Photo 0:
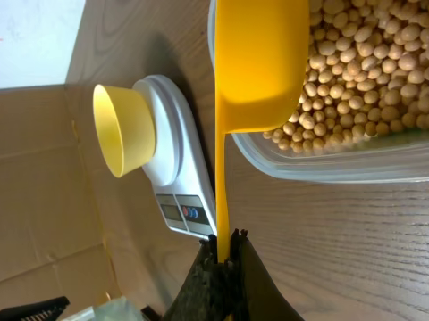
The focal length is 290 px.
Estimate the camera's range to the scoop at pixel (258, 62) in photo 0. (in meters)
0.096 m
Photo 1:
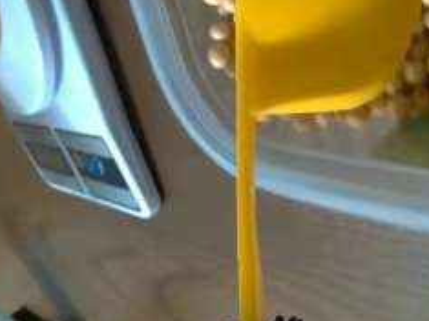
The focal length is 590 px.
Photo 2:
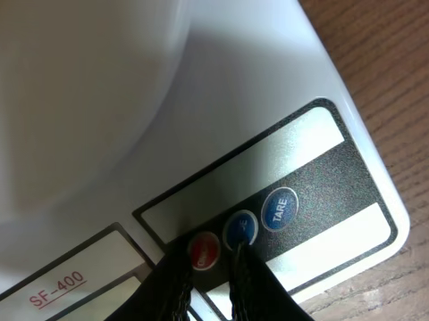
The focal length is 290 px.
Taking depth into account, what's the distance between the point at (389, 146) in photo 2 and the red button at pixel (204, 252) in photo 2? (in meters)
0.076 m
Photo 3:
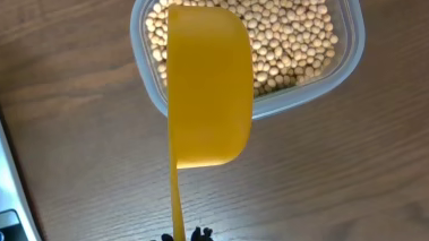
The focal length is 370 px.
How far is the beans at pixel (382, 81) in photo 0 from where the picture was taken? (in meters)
0.132 m
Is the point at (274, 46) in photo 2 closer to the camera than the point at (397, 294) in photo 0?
yes
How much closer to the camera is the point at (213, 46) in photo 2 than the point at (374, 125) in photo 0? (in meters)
0.056 m
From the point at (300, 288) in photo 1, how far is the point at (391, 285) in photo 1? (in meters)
0.063 m
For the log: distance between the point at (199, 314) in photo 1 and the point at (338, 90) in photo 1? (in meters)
0.330 m
